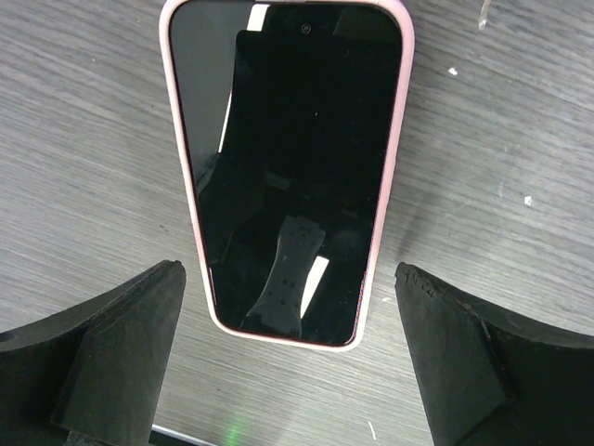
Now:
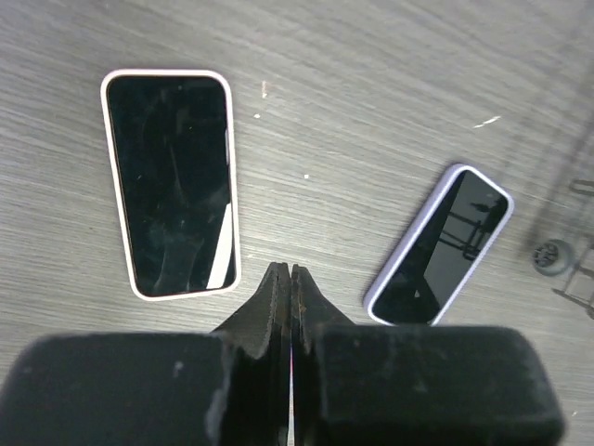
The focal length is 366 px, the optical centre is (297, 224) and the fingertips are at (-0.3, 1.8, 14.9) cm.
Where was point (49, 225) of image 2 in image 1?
[111, 214]
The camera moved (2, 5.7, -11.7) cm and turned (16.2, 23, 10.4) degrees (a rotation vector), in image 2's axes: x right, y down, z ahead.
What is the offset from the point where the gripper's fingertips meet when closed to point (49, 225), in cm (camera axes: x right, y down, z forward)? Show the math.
Match in image 1: (111, 214)
Lens distortion: small
With the camera's turn undone = (111, 214) rotated by (-16.2, -23, -10.4) degrees = (-146, 407)
Disparity in x = -146 - 49 = -195 px
Pixels from centre = -146 - 297 = -443 px
Depth = (focal length × move right - pixels from centre × move ahead) / disparity = (366 × 2 - (-443) × (-11.7)) / (-195) = (732 - 5183.1) / (-195) = -4451.1 / (-195) = 22.8 cm
Right of the camera ≈ -15.7 cm
Down from the camera ≈ 0.0 cm
Offset = (right, down, depth) - fingertips = (-15.7, 0.0, 22.8) - (-0.3, 1.8, 14.9) = (-15.4, -1.8, 7.9) cm
Is that point where the fingertips would close? no
